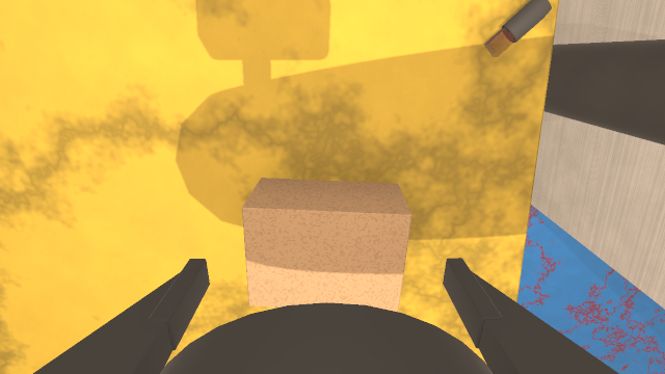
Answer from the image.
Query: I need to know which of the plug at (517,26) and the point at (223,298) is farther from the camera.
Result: the point at (223,298)
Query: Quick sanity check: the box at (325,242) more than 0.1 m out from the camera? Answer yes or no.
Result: yes
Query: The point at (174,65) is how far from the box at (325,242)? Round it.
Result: 0.17 m
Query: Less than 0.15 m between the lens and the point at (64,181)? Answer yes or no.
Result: no
